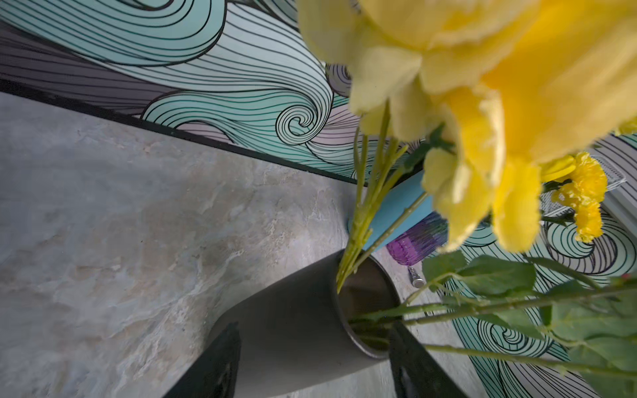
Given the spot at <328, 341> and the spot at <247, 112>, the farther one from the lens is the spot at <247, 112>.
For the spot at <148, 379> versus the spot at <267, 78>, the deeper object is the spot at <267, 78>.
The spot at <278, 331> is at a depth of 17 cm.
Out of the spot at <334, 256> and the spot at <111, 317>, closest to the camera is the spot at <334, 256>.
